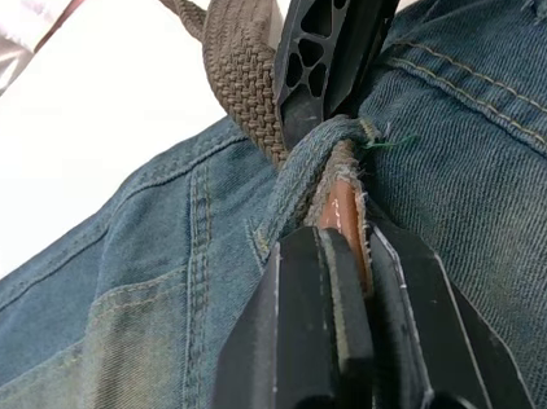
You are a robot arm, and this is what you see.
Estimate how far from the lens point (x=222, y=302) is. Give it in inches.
It's 6.9 inches away.

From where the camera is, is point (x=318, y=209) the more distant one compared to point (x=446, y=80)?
no

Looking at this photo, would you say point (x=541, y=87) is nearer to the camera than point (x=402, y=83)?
yes

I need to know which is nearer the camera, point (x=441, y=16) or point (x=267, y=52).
Going with point (x=441, y=16).

